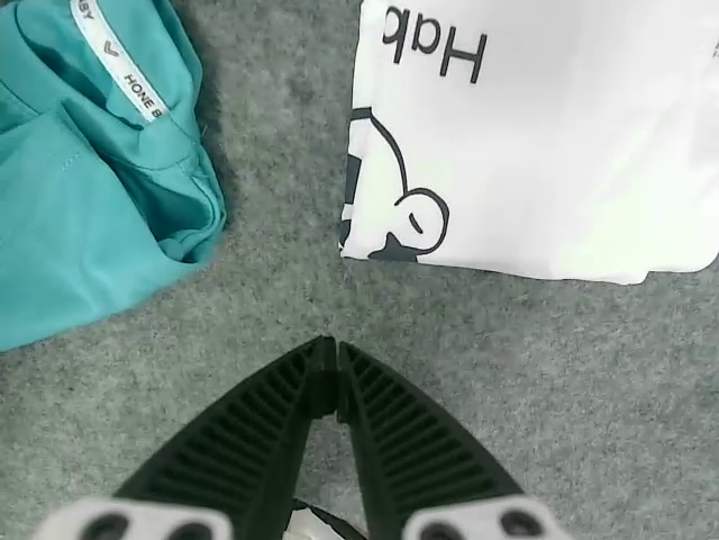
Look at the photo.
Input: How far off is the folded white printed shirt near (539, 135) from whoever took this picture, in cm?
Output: 20.8 cm
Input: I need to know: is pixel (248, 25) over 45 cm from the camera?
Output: No
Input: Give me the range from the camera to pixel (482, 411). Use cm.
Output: 26.5 cm
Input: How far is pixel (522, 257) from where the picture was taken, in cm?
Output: 21.9 cm
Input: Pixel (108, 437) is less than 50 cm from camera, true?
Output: Yes
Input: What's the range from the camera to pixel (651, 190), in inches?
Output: 8.2 in
